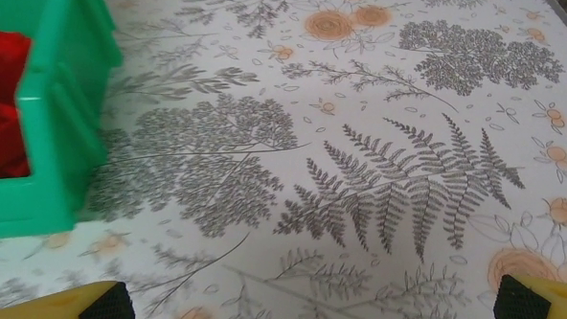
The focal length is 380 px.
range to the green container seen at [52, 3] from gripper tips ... 20.8 cm
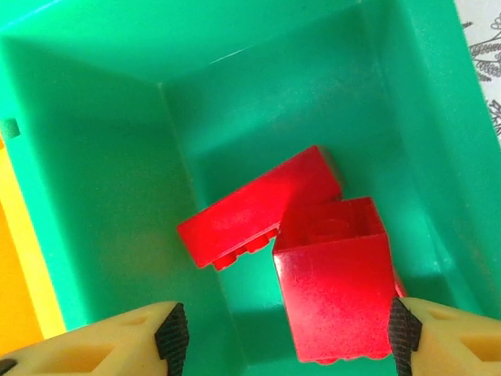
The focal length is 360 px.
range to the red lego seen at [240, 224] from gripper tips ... 5.0 cm
